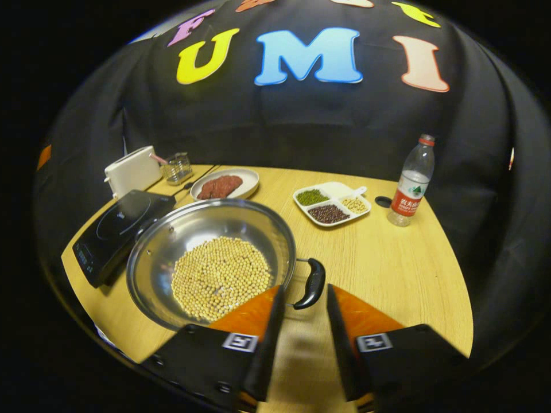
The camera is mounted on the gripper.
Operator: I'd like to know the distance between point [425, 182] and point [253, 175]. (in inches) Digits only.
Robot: 19
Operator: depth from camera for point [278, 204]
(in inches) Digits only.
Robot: 18
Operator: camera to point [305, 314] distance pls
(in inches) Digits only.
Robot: 8
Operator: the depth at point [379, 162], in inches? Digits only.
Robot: 21
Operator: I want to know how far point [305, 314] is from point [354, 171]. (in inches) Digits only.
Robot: 21
